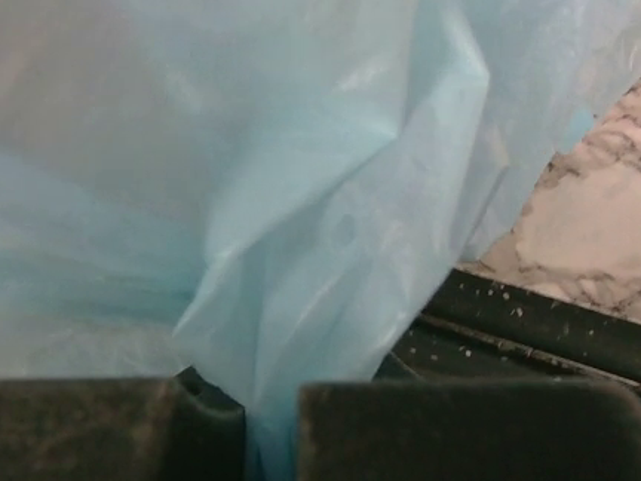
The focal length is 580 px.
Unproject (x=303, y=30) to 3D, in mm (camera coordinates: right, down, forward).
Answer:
(-6, -70, 191)

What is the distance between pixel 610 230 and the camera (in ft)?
0.644

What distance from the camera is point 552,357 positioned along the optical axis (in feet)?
0.735

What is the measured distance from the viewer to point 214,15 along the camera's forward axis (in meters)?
0.205

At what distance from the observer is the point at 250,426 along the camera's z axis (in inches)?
2.04

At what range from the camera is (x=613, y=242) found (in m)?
0.197

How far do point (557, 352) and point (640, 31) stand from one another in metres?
0.118

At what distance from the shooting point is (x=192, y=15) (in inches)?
8.18

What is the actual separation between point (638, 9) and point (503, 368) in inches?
5.33

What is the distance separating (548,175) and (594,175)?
0.015 m

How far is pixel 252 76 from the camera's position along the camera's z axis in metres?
0.201

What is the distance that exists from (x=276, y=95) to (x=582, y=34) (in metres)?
0.098

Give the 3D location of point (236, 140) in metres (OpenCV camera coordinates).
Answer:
(-0.030, -0.036, 0.206)

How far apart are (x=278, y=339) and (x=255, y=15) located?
13.8 centimetres

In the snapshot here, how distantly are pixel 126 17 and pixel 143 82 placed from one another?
2.6cm

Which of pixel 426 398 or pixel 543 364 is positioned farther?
pixel 543 364

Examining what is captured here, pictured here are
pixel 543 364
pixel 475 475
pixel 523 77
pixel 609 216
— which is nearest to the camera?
pixel 475 475

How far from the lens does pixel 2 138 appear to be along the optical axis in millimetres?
227

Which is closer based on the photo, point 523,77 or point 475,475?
point 475,475

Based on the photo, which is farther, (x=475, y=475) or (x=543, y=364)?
(x=543, y=364)

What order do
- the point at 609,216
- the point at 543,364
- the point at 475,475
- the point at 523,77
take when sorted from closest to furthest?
1. the point at 475,475
2. the point at 523,77
3. the point at 609,216
4. the point at 543,364

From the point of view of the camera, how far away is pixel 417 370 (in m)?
0.245

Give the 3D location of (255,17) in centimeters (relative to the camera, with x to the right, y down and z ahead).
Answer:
(-2.2, -7.7, 19.8)
